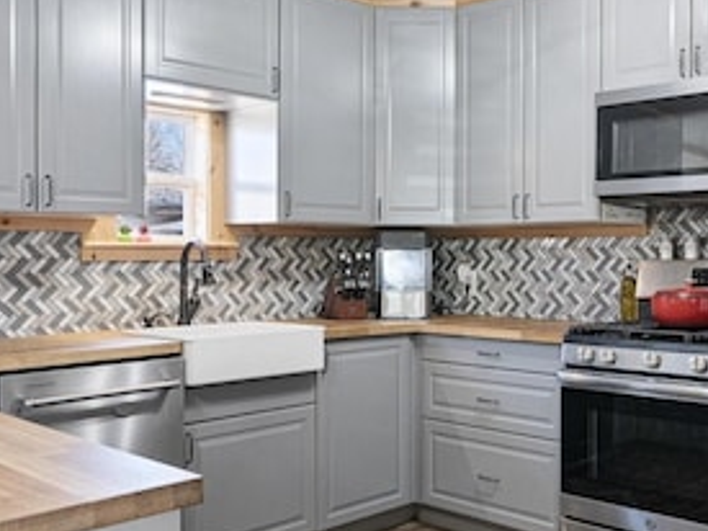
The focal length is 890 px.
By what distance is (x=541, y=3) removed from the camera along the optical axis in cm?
374

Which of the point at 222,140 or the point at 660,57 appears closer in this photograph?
the point at 660,57

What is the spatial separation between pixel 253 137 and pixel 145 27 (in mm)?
717

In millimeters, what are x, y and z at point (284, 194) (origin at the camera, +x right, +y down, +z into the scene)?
(-280, -295, 3760)

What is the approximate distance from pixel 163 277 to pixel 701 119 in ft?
7.24

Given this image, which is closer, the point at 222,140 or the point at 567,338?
the point at 567,338

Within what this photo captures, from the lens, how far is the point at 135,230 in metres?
3.73

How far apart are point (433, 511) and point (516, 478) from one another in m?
0.53

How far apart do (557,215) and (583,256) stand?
400 millimetres

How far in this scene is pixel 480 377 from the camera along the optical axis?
3.65 m

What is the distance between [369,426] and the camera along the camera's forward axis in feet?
12.3

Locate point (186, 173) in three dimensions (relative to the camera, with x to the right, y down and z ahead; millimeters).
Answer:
(-718, -397, 3963)

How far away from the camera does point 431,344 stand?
3845 mm

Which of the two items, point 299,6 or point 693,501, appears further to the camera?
point 299,6

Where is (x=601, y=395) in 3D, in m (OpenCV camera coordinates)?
(0.90, 0.47, 3.16)

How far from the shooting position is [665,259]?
3645 mm

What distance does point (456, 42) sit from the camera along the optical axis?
410cm

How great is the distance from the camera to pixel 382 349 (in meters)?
3.78

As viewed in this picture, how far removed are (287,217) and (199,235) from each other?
45 centimetres

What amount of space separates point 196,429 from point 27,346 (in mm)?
624

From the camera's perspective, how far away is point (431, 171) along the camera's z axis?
410 cm
